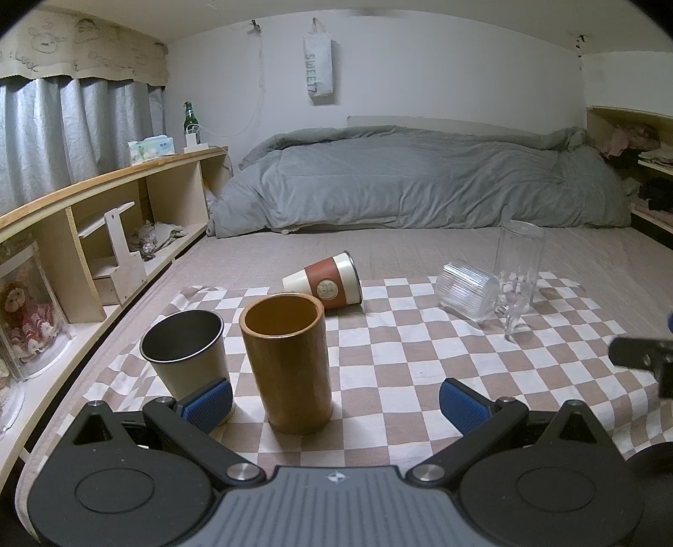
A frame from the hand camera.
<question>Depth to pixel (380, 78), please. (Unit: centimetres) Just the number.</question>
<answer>109.5</answer>
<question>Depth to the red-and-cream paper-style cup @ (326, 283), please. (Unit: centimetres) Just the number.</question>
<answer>42.6</answer>
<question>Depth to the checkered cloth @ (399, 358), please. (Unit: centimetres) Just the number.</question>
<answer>36.2</answer>
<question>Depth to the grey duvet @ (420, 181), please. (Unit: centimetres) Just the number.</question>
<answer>100.3</answer>
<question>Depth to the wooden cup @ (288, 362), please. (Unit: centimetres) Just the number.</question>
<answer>23.1</answer>
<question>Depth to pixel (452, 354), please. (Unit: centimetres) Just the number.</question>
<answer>35.9</answer>
